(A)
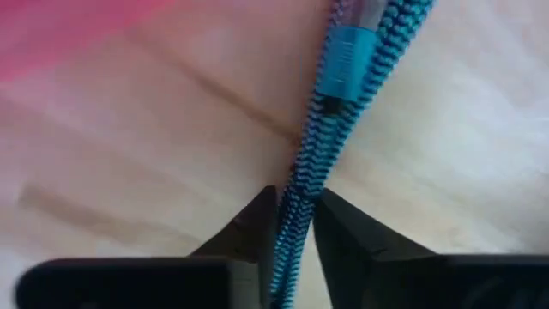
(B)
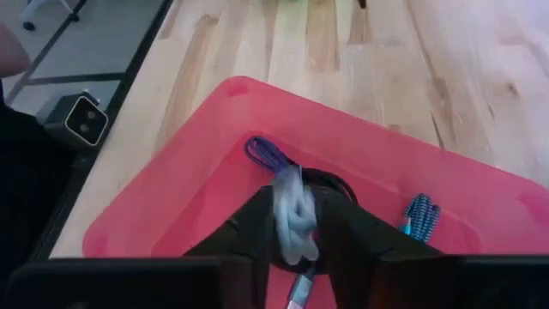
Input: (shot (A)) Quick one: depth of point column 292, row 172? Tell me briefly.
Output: Roughly 103mm from the viewpoint.
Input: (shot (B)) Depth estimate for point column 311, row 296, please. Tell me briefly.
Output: About 210mm.
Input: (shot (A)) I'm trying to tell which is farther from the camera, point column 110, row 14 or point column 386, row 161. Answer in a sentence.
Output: Point column 386, row 161 sits farther back.
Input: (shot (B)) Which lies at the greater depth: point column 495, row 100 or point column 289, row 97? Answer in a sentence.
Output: I'd go with point column 495, row 100.
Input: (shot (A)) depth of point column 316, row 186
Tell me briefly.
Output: Roughly 96mm from the viewpoint.
